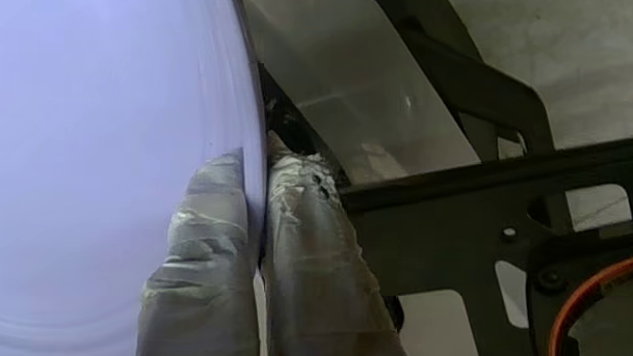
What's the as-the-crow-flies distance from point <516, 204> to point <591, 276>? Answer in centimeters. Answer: Point <516, 204> and point <591, 276> are 4.0 cm apart.
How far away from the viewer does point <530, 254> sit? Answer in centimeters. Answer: The range from the camera to point <530, 254> is 29.3 cm.
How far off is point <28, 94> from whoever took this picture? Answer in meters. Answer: In this image, the depth of point <28, 94> is roughly 0.175 m.
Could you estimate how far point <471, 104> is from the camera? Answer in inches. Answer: Looking through the camera, point <471, 104> is about 20.0 in away.
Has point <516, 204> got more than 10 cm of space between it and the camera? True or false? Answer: True
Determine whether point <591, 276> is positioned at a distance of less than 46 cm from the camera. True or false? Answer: True
